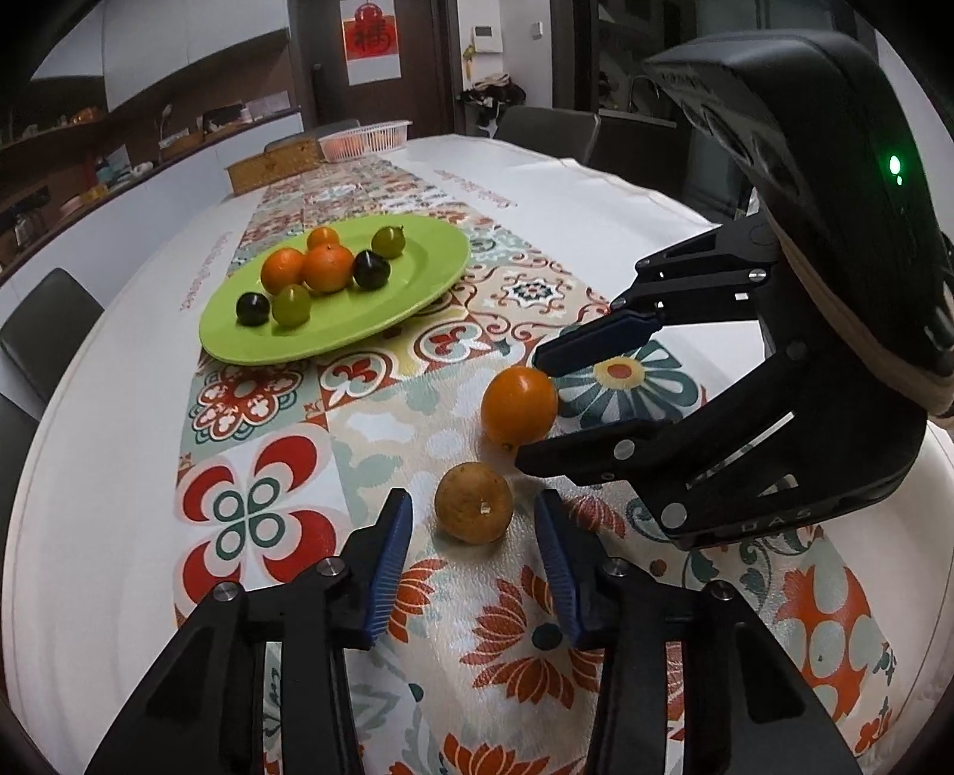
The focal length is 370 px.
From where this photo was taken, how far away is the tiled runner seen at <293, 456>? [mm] Somewhere near 160 millimetres.
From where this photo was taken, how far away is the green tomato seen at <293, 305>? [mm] Somewhere near 211 millimetres.
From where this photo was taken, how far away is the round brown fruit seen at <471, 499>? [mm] Somewhere near 118 millimetres.
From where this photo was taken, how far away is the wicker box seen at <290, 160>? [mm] Somewhere near 714 millimetres.
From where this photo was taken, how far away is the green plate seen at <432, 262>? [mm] Somewhere near 251 millimetres.
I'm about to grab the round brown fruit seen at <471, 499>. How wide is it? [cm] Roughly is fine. roughly 3 centimetres
